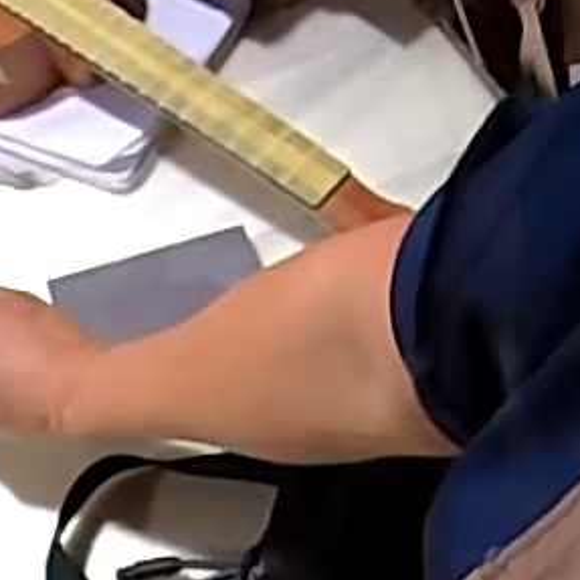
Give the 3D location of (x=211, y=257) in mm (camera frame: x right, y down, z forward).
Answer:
(-46, -19, 748)

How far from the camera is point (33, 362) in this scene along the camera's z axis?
622 mm

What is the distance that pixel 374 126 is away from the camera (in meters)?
0.816

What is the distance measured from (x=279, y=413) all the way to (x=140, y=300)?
0.269 meters

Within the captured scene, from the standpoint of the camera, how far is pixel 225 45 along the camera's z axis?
0.862 metres

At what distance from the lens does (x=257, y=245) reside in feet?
2.544

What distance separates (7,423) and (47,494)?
7.5 centimetres

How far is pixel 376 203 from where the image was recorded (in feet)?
2.371

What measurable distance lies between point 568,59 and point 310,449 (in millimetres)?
644

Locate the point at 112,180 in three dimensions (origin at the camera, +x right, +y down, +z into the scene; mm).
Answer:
(-110, -68, 792)

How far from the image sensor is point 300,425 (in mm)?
484

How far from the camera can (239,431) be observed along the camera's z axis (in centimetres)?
50.5

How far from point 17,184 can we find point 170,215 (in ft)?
0.318

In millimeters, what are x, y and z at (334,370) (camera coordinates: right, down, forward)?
(16, 29, 464)

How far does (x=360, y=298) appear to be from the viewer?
45.2 cm

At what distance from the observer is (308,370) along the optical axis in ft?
1.537
